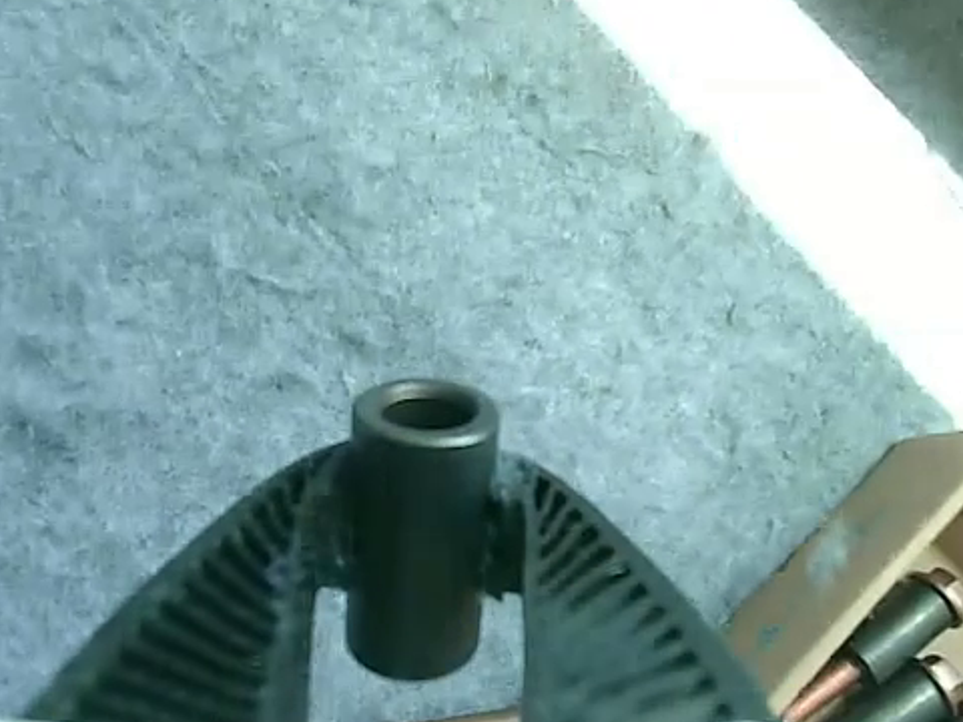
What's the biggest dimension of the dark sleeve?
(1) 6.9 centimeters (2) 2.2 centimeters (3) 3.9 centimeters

3

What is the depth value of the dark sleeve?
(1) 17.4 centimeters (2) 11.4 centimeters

2

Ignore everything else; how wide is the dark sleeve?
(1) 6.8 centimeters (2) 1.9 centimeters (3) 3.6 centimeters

2

